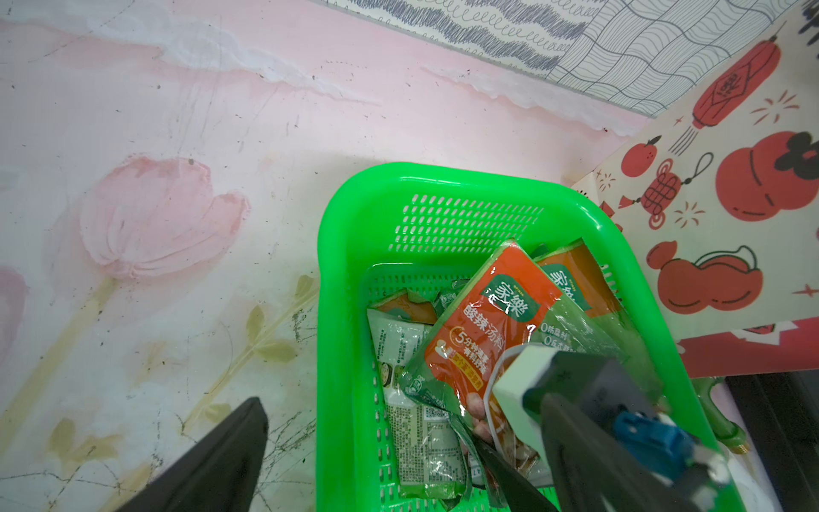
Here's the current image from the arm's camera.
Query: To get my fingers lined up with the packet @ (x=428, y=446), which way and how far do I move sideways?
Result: 0.7 inches to the right to line up with the packet @ (x=428, y=446).
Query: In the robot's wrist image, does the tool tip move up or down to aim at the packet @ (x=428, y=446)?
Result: Camera frame says down.
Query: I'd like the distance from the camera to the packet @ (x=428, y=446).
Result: I'd estimate 8.2 inches.
